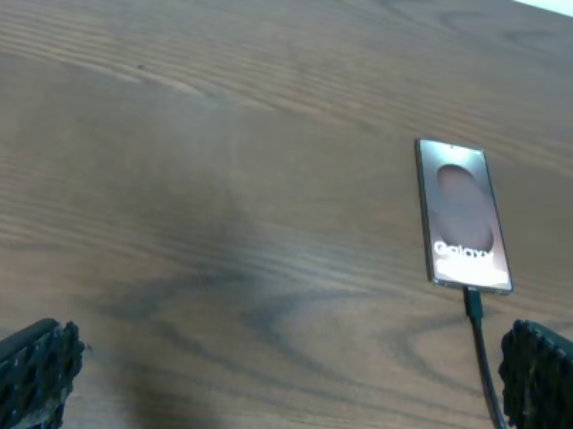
Measured along the approach axis, the fingertips are short of the phone located at (461, 225) by 301 mm.
Relative to the gripper, the phone located at (461, 225) is on the right.
